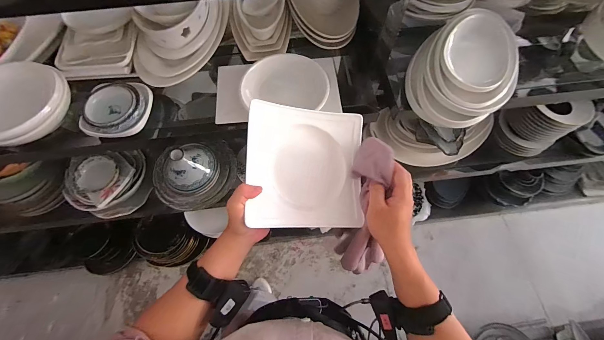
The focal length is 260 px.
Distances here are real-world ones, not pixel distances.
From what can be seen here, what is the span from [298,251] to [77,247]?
1279 mm

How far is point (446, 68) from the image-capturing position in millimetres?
683

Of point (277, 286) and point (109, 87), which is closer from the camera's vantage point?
point (109, 87)

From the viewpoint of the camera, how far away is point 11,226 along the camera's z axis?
1.100 m

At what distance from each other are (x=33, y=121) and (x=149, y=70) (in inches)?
12.06

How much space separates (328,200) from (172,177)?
2.236 feet

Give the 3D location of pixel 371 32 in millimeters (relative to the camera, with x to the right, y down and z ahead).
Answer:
(209, -412, 767)

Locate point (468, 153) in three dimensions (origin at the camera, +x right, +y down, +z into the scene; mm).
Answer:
(680, -69, 1050)

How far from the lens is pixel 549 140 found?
100.5 cm

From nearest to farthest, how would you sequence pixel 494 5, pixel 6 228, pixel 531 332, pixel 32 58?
pixel 32 58 < pixel 494 5 < pixel 6 228 < pixel 531 332

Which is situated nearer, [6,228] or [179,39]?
[179,39]

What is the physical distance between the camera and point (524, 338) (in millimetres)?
1132

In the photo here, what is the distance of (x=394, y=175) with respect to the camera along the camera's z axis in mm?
412

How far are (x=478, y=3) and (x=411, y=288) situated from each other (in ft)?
3.362

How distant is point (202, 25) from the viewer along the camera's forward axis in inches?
30.21

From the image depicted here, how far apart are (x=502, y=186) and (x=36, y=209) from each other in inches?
86.54

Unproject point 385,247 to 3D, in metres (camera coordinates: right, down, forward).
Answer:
(0.128, 0.119, 0.394)

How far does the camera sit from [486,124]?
99.7cm

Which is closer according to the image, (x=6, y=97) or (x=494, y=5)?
(x=6, y=97)

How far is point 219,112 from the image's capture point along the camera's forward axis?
734 millimetres

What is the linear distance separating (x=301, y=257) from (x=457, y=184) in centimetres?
97.2

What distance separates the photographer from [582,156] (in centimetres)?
111.7

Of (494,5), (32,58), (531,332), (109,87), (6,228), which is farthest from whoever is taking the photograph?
(531,332)
